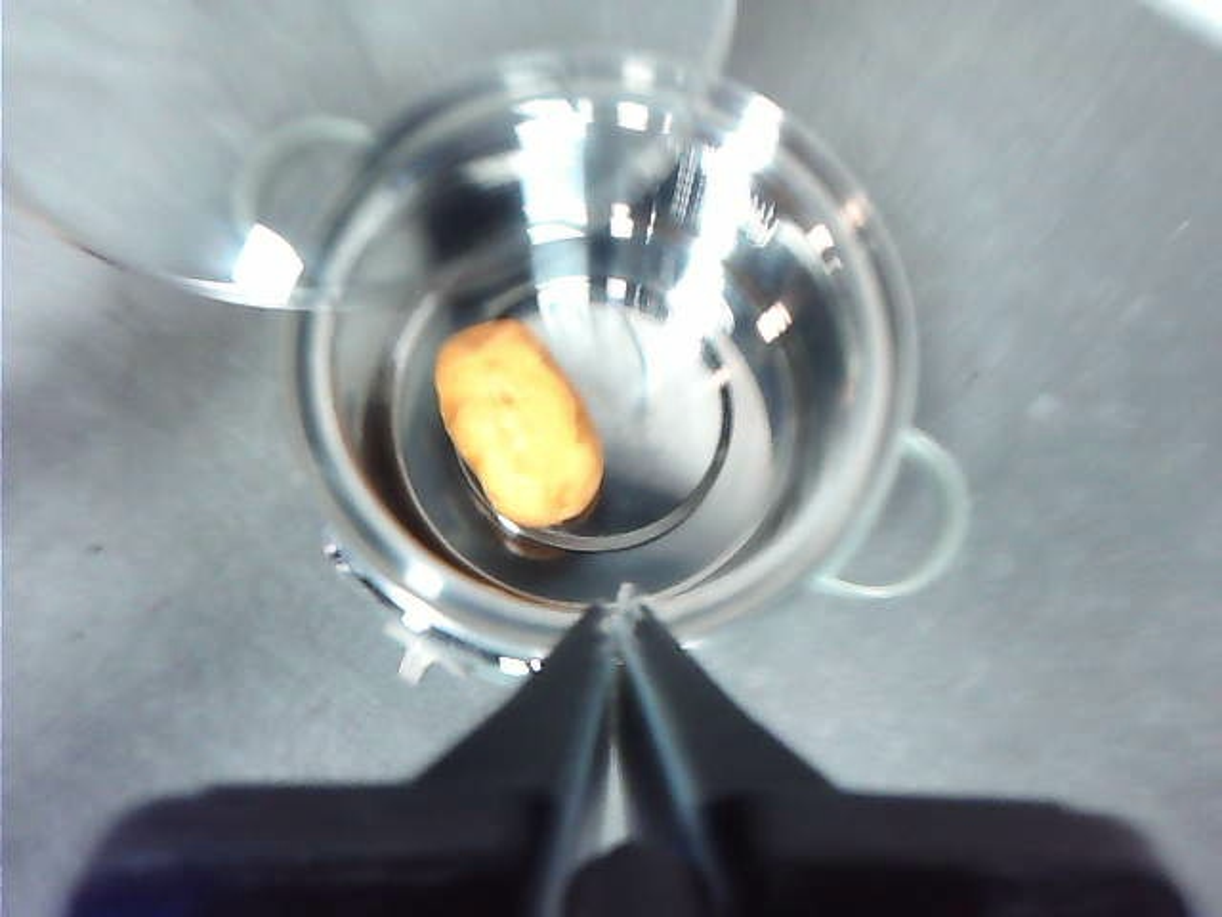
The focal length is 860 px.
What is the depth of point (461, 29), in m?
0.51
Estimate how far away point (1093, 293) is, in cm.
48.2
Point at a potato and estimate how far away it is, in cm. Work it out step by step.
Location: (520, 428)
Opposite edges: (458, 332), (577, 514)
Span in the image = √((577 - 458)² + (514 - 332)²) = 217 px
Actual span ≈ 9.2 cm
Depth = focal length × actual span / span in the image = 860 × 9.2 / 217 = 36.5 cm
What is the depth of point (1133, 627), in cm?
43.8
